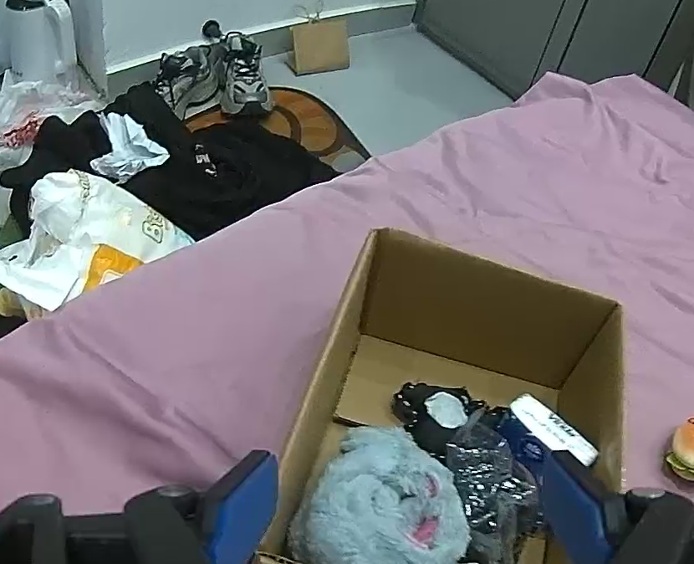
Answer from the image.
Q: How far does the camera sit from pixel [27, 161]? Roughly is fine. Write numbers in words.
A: Thirty-six inches.
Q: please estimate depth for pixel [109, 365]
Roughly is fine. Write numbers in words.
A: Fourteen inches.
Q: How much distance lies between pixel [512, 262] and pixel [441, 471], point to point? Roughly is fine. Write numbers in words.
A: Eight inches.
